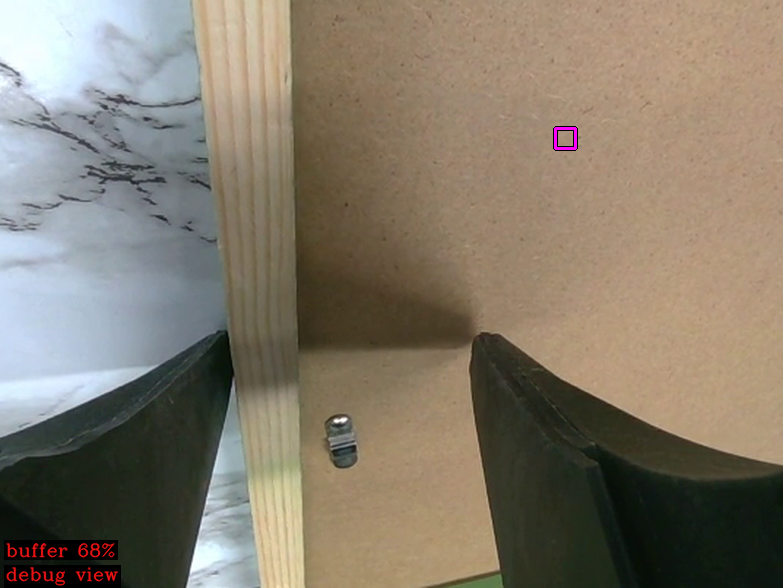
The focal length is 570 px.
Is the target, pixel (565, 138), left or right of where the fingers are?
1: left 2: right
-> 2
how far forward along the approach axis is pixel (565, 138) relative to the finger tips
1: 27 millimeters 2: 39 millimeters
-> 1
